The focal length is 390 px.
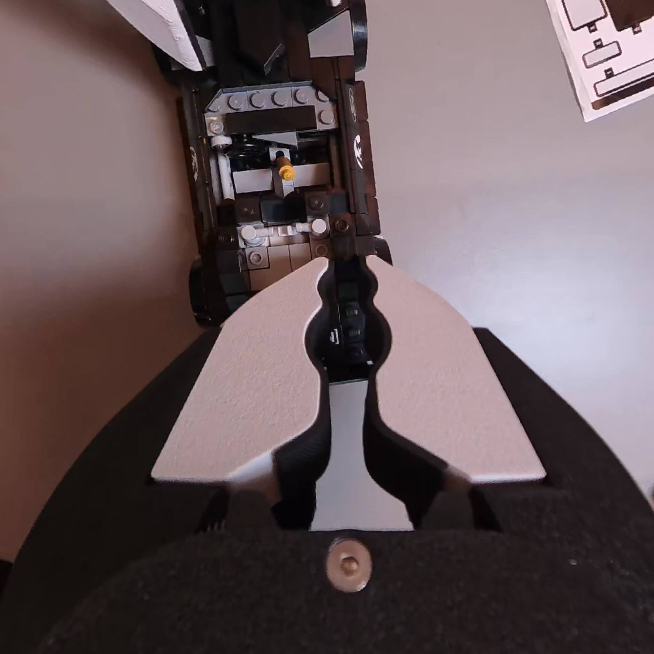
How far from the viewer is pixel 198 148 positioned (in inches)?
5.57

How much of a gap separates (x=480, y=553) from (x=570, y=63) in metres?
0.202

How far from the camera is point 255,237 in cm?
13.9

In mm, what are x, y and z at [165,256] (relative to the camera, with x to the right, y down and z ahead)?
(-69, -32, 171)

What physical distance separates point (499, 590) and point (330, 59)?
15.5cm

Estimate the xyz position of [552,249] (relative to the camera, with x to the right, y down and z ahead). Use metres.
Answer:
(0.104, -0.037, 0.173)

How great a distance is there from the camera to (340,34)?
13.2 cm

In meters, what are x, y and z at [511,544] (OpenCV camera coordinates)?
(0.024, 0.028, 0.053)

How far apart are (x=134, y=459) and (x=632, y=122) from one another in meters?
0.228

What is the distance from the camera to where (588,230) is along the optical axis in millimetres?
172

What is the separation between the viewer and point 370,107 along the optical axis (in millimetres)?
161

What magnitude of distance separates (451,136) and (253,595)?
0.175 m

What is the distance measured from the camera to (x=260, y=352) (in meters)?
0.090

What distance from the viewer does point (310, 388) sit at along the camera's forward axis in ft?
0.266

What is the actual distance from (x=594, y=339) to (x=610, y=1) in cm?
15.1

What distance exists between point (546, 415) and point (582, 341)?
13.4cm

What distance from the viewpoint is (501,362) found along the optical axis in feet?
0.278

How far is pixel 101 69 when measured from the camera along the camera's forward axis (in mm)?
157
